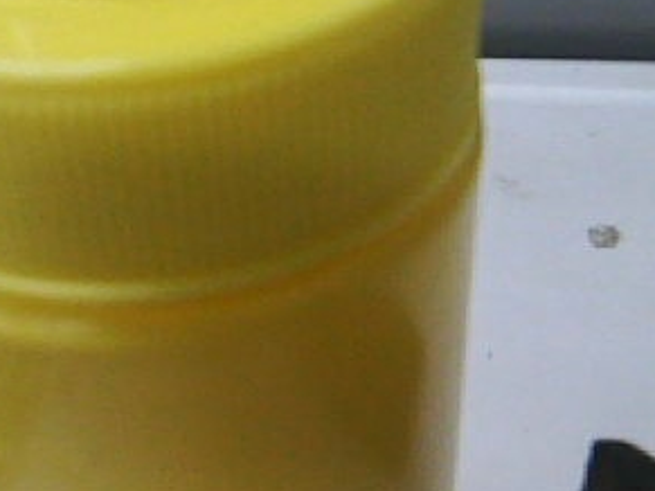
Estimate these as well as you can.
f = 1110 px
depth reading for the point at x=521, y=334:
11.3in
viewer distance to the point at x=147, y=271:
3.4in
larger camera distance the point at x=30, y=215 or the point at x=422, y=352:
The point at x=422, y=352
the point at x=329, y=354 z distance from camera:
4.0in
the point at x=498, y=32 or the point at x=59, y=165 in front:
The point at x=59, y=165
